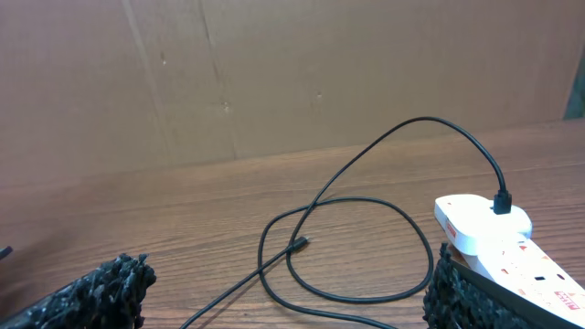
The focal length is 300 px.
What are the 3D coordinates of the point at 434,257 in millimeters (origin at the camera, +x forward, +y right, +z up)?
(324, 159, -103)

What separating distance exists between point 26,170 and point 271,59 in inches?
25.44

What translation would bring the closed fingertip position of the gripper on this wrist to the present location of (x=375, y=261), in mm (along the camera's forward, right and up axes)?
(237, 96, -76)

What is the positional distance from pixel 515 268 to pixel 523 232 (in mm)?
33

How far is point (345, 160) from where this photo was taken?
0.57 metres

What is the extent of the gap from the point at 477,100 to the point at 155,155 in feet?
2.25

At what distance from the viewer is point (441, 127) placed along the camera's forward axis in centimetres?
60.1

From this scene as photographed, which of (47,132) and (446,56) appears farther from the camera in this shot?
(47,132)

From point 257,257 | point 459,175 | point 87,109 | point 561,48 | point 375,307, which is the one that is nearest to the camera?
point 375,307

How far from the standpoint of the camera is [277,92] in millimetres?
593

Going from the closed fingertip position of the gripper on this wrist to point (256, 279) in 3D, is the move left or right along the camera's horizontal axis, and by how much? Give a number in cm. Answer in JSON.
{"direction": "left", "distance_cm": 3.8}

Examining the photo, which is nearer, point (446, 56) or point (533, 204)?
point (533, 204)

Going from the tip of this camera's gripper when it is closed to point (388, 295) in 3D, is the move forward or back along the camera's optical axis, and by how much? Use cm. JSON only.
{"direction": "forward", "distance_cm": 19.6}

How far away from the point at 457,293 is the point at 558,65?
680mm

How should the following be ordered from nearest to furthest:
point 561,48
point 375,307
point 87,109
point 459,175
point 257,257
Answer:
1. point 375,307
2. point 257,257
3. point 459,175
4. point 561,48
5. point 87,109

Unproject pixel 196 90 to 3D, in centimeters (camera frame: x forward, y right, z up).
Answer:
(60.1, -18.9, 14.7)

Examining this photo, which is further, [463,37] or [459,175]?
[463,37]

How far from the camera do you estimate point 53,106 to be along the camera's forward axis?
63.1 cm

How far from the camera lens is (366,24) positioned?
53.2 centimetres

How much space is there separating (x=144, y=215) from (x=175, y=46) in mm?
321

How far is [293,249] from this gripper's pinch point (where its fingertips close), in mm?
277

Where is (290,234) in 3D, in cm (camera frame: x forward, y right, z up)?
(39.7, 0.0, -9.5)

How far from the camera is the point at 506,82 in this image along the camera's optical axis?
0.56 meters

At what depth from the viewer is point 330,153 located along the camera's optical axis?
1.978 feet

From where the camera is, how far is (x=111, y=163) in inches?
26.78

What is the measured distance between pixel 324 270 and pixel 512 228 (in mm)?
187

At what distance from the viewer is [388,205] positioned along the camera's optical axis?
16.54 inches
